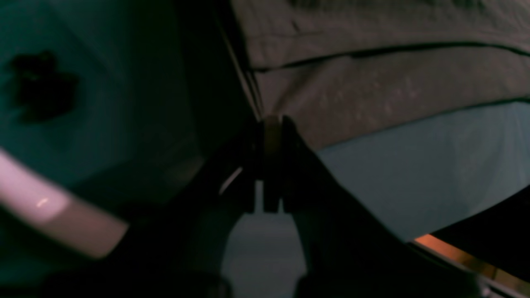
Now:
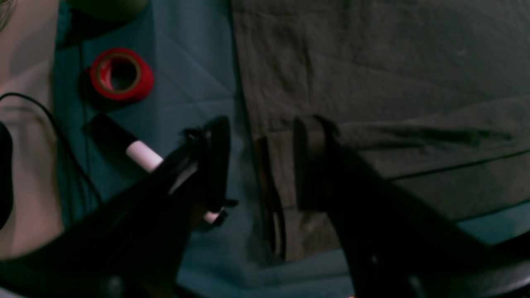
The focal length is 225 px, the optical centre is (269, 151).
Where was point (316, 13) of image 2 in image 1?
out of view
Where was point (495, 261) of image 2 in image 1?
on the gripper
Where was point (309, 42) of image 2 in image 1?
out of view
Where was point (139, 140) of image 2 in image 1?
out of view
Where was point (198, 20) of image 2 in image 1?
out of view
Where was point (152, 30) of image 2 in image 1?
out of view
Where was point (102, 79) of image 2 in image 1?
out of view
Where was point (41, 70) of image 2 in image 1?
out of view
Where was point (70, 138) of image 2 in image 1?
out of view
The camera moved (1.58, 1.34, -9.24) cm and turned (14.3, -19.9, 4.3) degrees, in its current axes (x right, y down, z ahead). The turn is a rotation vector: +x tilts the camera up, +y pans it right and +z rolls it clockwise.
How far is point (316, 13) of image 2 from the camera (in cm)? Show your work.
Same point in image 1: out of view, so can't triangulate
Depth ≈ 22.5 cm
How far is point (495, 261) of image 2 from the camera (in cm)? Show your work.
Same point in image 1: it moves with the camera, so can't triangulate
Depth ≈ 4.4 cm
